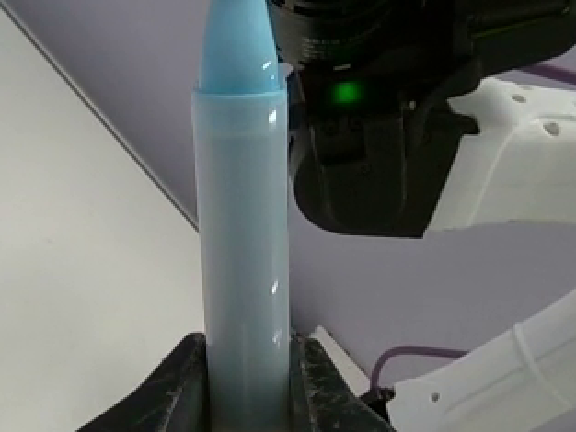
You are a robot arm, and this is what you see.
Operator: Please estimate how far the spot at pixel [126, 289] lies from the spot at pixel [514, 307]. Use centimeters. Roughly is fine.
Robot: 41 centimetres
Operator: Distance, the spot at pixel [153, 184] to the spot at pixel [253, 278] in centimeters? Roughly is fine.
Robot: 64 centimetres
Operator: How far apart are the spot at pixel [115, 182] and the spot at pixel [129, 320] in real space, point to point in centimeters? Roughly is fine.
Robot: 17 centimetres
